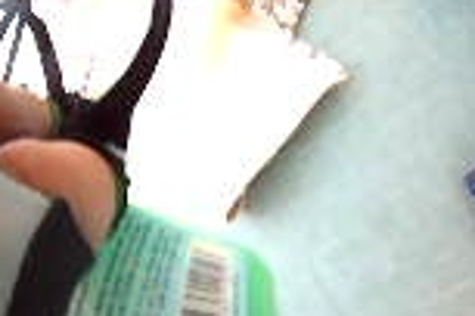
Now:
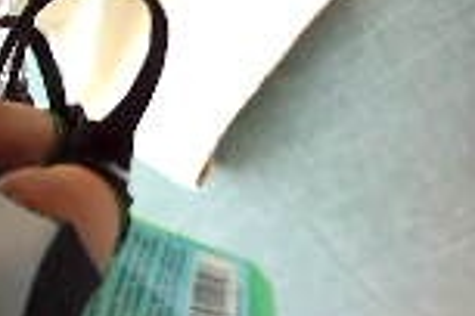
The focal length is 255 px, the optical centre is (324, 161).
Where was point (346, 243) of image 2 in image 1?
[340, 287]
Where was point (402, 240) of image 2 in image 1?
[390, 285]
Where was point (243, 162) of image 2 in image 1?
[263, 211]
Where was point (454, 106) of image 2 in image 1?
[424, 161]
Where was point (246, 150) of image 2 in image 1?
[266, 202]
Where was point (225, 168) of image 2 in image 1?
[249, 216]
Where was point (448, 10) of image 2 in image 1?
[412, 86]
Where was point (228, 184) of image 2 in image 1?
[249, 228]
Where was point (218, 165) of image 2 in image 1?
[244, 213]
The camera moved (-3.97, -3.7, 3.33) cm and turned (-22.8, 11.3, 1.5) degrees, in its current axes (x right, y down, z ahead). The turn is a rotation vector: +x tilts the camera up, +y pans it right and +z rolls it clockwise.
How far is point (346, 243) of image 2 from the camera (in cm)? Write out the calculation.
Match in image 1: (340, 287)
Lens distortion: too large to triangulate
Depth by eye ~ 17.0 cm
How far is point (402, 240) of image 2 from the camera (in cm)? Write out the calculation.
Match in image 1: (390, 285)
Lens distortion: too large to triangulate
Depth by eye ~ 16.2 cm
